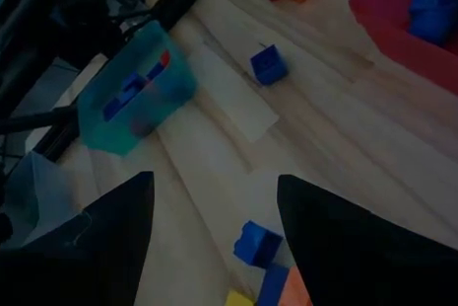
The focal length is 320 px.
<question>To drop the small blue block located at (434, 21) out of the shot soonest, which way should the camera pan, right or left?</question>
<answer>left</answer>
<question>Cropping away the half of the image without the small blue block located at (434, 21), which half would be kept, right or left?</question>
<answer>right</answer>
